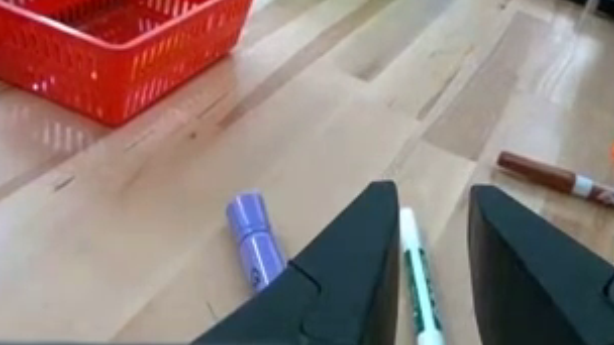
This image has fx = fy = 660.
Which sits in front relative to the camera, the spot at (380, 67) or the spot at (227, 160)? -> The spot at (227, 160).
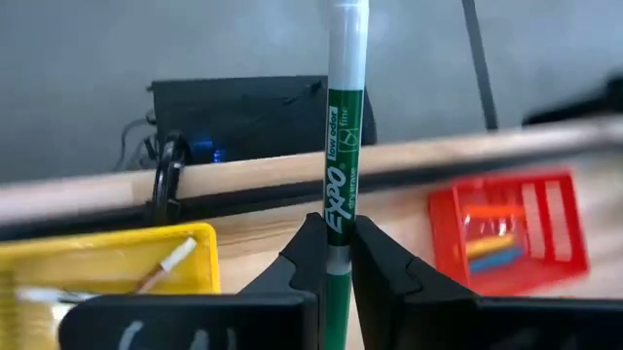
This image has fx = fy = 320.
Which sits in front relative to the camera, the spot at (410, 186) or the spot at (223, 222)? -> The spot at (223, 222).
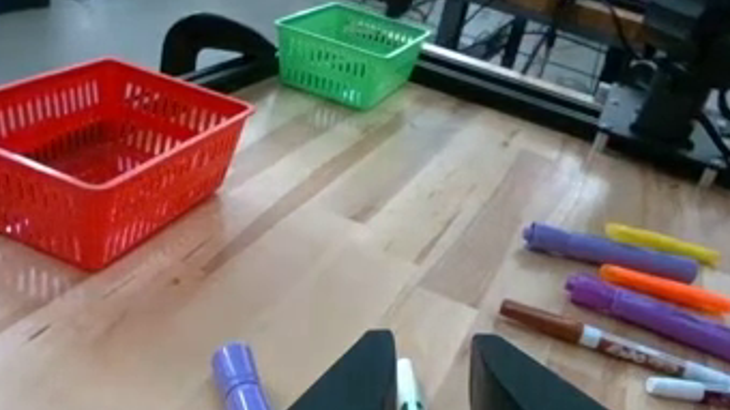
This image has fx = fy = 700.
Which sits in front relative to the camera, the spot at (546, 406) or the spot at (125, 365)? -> The spot at (546, 406).
